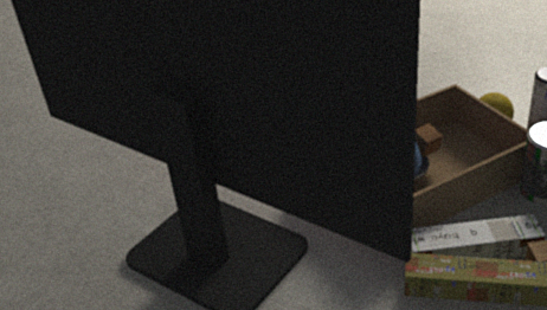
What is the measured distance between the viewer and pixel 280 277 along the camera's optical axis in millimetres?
895

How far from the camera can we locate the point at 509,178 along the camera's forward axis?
0.99 m

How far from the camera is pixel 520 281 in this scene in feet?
2.65

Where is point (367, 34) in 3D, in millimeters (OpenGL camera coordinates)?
(84, 108, -580)

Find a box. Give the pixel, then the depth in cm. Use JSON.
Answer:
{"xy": [478, 279], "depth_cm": 81.6}

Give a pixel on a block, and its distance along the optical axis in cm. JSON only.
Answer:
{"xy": [428, 140], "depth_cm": 101.8}

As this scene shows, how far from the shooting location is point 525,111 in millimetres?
1166

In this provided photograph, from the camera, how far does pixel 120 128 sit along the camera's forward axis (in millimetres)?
925

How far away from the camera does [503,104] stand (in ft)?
3.55

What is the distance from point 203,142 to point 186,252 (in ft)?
0.70

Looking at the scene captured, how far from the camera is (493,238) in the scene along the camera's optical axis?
869 mm

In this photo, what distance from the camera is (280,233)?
3.157 feet

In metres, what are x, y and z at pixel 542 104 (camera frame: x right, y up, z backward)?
(0.434, 0.081, -1.021)
